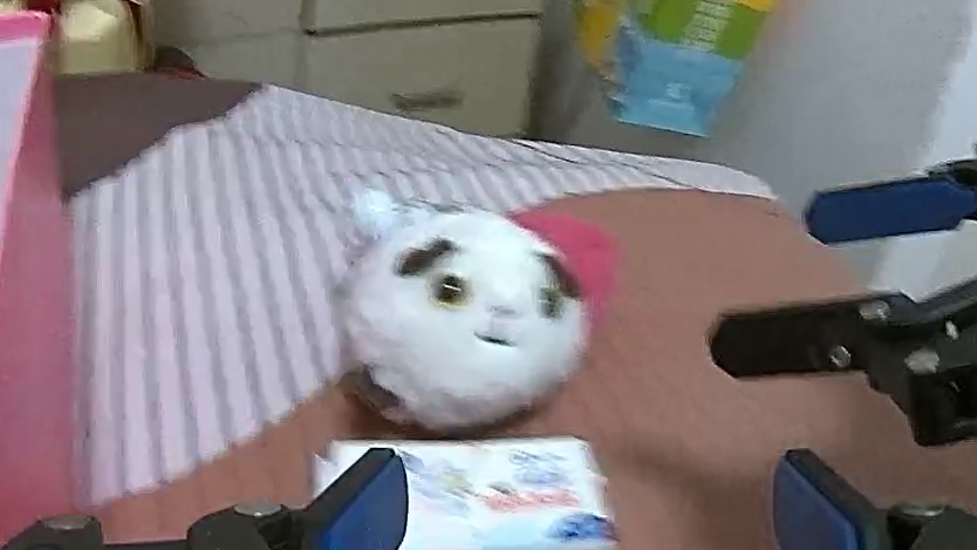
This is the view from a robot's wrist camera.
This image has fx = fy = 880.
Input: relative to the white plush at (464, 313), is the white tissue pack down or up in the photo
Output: down
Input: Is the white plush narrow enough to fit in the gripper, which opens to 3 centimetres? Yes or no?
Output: no
